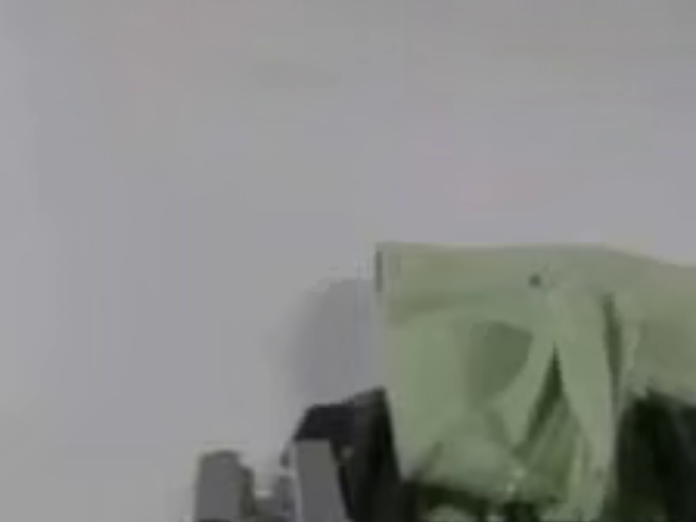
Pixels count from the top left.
[INFO] excess range of pixel x=327, y=45 relative to pixel x=110, y=281: 153 millimetres
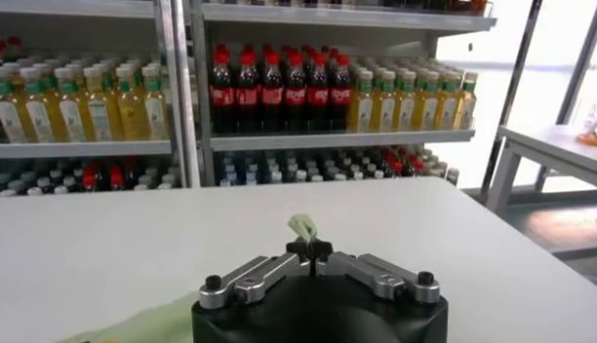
[INFO] excess range of pixel x=355, y=87 relative to pixel x=132, y=235: 639 millimetres
